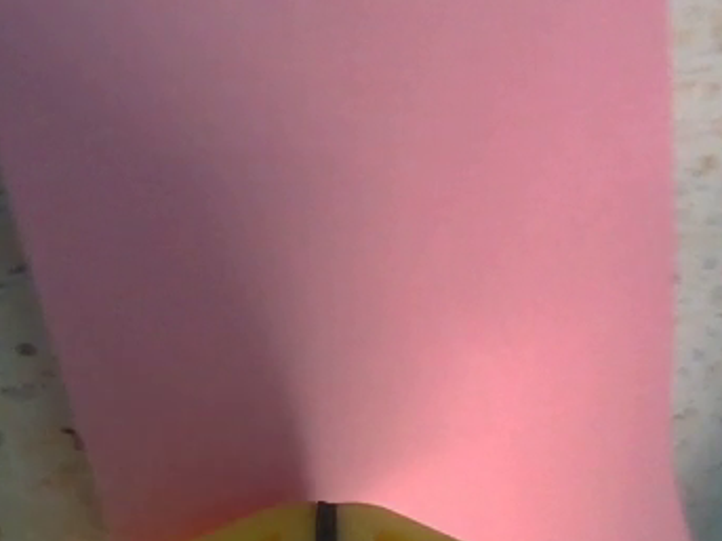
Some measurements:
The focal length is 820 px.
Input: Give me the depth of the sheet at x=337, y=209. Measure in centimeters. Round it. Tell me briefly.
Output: The depth is 8 cm.
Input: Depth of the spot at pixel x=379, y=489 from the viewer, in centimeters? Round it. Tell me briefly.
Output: 10 cm, roughly.
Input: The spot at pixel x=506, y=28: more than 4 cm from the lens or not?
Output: Yes.
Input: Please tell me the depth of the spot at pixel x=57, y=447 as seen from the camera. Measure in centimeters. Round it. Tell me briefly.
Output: It's about 8 cm away.
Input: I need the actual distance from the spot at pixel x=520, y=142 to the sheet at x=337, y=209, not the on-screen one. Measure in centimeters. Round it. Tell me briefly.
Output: Looks like 3 cm.
